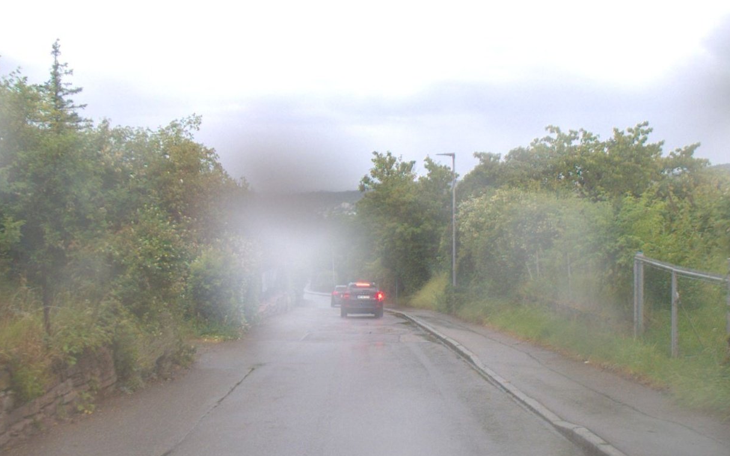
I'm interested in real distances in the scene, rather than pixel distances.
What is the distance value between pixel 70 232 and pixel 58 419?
5330 millimetres

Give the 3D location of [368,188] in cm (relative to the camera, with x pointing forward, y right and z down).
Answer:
(6639, 25, -254)

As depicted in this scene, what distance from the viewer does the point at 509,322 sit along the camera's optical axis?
24.6 m

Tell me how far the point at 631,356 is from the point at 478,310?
14999mm

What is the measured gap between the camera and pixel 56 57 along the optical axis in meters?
34.4

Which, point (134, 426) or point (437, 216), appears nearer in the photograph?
point (134, 426)

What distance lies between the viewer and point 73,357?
10479 millimetres

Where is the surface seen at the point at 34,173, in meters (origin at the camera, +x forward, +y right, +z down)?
(14.76, -4.93, -0.76)

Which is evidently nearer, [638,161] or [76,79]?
[76,79]

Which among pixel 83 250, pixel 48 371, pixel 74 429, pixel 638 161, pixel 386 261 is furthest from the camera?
pixel 386 261

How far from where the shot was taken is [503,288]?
97.7 feet

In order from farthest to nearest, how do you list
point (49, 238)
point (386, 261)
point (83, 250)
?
point (386, 261), point (49, 238), point (83, 250)

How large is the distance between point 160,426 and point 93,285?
310 centimetres

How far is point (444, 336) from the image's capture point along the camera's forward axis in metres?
24.8

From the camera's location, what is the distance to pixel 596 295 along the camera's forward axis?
20.0m

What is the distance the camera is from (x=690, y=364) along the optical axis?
43.6 ft

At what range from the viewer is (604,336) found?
16.7 m

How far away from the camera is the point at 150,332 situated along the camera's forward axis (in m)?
13.2

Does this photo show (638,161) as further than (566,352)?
Yes

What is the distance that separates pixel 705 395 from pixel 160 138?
385 inches

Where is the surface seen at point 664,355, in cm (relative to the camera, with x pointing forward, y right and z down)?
(1431, 448, 182)

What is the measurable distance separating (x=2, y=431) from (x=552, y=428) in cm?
536

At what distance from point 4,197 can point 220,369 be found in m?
4.28
